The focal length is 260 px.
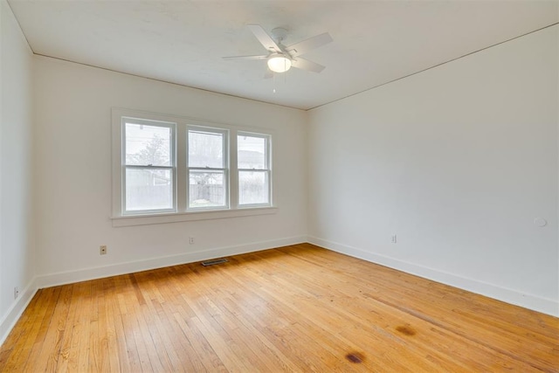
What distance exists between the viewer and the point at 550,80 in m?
2.57

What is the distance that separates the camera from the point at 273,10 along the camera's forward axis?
7.45ft

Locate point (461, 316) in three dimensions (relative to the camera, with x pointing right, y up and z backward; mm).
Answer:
(1739, -1243, -2525)

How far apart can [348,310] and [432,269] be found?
5.15ft

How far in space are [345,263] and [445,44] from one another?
3133mm

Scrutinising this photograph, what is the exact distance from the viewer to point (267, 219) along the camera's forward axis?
5.04 metres

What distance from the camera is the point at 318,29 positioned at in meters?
2.56

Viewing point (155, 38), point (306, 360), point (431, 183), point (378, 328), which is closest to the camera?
point (306, 360)

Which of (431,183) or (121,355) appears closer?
(121,355)

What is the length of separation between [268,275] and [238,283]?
0.46 m

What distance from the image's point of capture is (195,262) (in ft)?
13.7

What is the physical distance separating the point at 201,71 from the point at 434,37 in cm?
278

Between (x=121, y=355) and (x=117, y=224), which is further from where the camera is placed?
(x=117, y=224)

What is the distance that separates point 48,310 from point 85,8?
9.36ft

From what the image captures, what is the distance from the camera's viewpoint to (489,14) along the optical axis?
2.36 meters

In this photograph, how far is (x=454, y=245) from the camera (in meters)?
3.27

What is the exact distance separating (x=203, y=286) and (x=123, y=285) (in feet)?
3.22

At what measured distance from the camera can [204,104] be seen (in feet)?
14.2

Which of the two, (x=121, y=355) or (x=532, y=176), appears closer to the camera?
(x=121, y=355)

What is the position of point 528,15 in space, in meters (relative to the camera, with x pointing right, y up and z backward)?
(2.25, 1.54, -2.38)

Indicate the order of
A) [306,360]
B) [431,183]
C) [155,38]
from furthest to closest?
[431,183] → [155,38] → [306,360]

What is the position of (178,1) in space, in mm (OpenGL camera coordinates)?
(-836, 1535, -2191)

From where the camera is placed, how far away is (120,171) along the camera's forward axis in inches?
143
